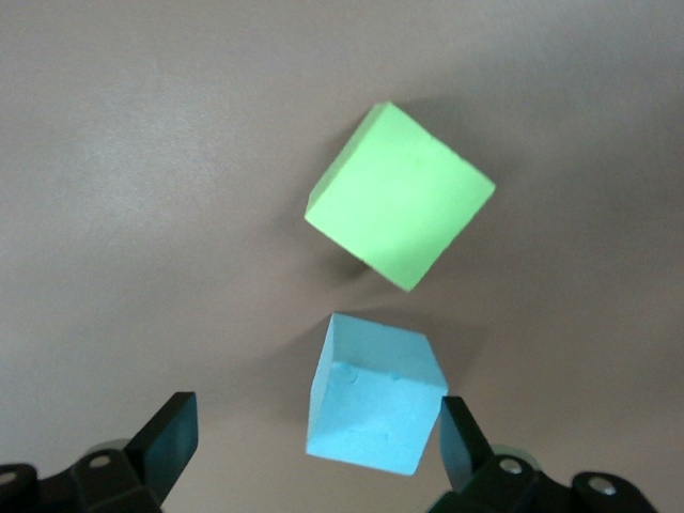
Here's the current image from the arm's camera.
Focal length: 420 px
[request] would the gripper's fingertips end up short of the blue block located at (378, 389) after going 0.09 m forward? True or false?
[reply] False.
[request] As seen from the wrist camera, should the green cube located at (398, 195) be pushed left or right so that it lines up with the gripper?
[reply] Left.
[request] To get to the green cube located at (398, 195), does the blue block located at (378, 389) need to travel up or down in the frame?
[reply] Up.
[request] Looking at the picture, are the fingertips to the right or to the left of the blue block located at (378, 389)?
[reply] Left.
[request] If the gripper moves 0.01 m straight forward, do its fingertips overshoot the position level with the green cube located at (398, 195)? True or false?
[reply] False.
